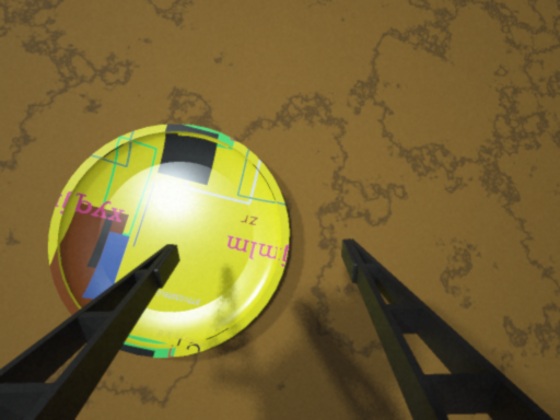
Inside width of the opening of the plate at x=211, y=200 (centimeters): 12
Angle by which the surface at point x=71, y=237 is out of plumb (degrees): 65
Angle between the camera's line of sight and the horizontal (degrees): 80
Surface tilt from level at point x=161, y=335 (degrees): 23
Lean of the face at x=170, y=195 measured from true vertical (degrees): 90
